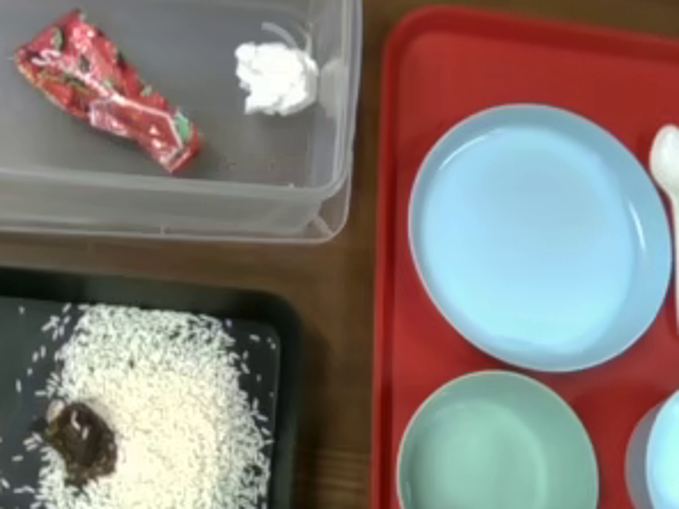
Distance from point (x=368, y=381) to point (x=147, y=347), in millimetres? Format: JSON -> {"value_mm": 136}
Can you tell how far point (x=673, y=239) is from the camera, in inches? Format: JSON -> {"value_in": 20.5}
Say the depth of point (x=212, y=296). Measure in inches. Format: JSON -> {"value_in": 17.2}
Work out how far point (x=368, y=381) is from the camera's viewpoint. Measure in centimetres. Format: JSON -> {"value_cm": 46.5}
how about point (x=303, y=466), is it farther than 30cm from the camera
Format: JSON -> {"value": true}
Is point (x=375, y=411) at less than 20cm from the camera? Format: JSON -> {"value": false}
